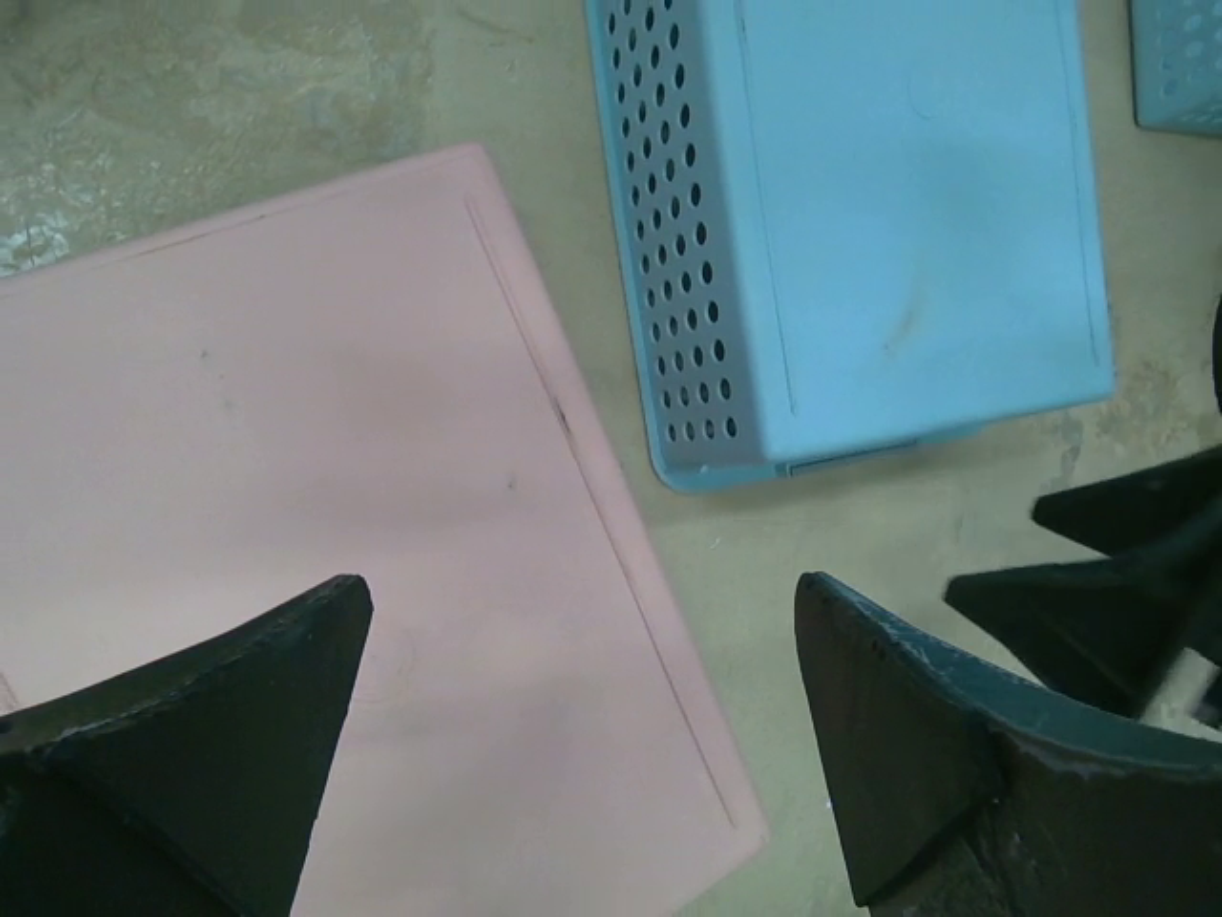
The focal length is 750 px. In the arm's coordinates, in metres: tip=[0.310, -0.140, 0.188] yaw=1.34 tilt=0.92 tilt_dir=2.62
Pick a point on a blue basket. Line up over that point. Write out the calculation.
Blue basket: at (854, 182)
Where the gripper would land: (491, 554)
Offset right in the picture ≈ 0.136 m
Offset up in the picture ≈ 0.136 m
Picture right, in the arm's axes = (cos(yaw), sin(yaw)) = (cos(1.34), sin(1.34)) = (0.229, 0.973)
Picture up, in the arm's axes = (-sin(yaw), cos(yaw)) = (-0.973, 0.229)
Move = offset right × picture right + offset up × picture up = 0.136 × (0.229, 0.973) + 0.136 × (-0.973, 0.229) = (-0.101, 0.163) m
Target = tip + move = (0.310, -0.140) + (-0.101, 0.163) = (0.209, 0.023) m
Length of the move = √((-0.101)² + 0.163²) = 0.192 m
Lined up already (within 0.02 m)? 0.192 ≥ 0.02, so no
